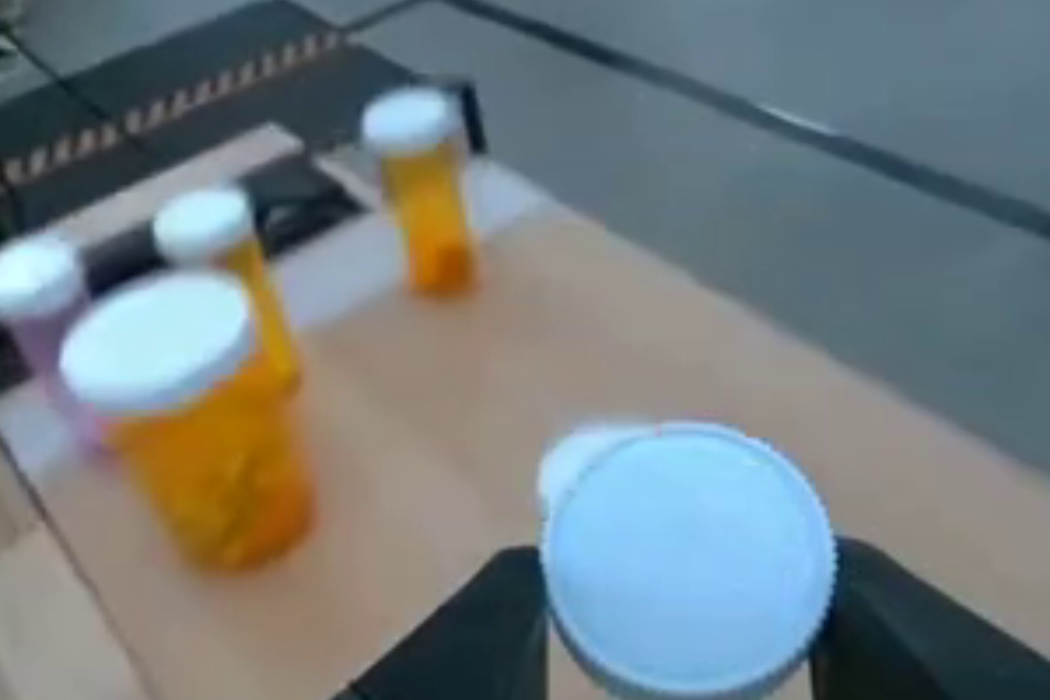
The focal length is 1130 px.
- Suppose you trimmed away the right half of the picture. Would most of the white ribbed cap at (155, 344) remain?
= yes
- Would shifting the small orange bottle at (414, 120) a little to the left in the picture bring it closer to the white ribbed cap at (155, 344) there?
= yes
